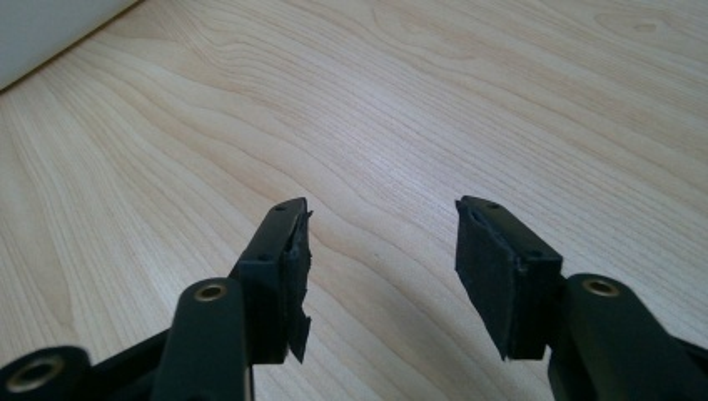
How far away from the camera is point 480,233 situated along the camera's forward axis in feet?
0.28

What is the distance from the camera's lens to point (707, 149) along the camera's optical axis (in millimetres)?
150

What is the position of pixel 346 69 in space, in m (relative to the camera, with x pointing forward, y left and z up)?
(0.209, 0.004, 0.075)

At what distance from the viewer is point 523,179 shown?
0.517 feet

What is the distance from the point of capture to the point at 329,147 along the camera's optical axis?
0.18 metres

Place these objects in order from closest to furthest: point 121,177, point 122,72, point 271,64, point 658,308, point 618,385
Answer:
point 618,385 → point 658,308 → point 121,177 → point 271,64 → point 122,72

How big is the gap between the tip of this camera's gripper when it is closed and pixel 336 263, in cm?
5.0

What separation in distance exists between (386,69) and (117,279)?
0.17 meters

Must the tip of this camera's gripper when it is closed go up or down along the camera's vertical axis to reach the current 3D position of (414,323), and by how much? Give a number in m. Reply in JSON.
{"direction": "down", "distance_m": 0.040}

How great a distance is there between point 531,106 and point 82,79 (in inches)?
11.32

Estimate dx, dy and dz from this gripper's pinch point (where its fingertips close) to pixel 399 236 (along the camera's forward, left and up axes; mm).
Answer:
(43, -11, -9)

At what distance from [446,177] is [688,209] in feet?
0.30

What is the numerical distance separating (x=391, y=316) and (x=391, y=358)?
15mm

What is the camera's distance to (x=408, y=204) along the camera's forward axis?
0.16m

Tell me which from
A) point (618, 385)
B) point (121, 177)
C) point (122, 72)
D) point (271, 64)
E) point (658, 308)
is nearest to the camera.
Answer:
point (618, 385)

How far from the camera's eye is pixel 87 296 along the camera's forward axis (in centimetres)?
17.0

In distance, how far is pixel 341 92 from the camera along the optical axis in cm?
20.1

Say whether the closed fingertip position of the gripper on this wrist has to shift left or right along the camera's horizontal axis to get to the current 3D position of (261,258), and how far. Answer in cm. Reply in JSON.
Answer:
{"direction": "left", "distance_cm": 2.7}

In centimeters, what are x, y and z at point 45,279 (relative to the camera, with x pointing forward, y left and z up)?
(17.8, 15.2, -3.9)

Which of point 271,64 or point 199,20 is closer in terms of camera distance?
point 271,64

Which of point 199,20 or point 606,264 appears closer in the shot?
point 606,264

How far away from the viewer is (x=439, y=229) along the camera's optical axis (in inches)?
6.05

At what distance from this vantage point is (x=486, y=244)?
81mm

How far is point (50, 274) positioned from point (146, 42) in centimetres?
16.9

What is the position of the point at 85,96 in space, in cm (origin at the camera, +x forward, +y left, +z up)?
(24.1, 17.9, 7.0)

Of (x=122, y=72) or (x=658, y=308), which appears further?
(x=122, y=72)

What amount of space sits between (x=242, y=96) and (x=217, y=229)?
86 millimetres
